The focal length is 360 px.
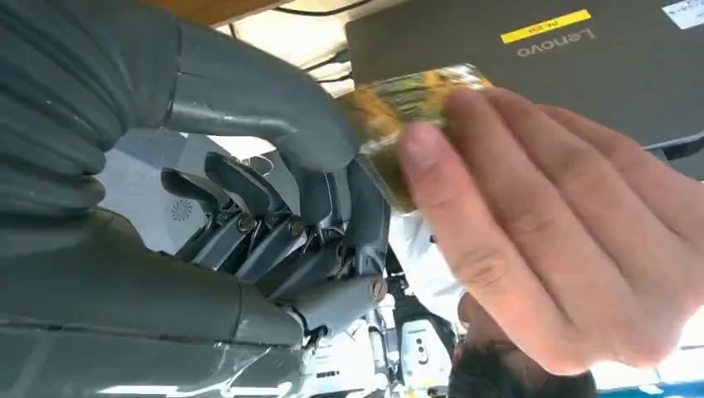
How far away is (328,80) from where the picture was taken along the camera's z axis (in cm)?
52.0

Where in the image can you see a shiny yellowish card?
[398,103]

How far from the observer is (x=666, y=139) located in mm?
279
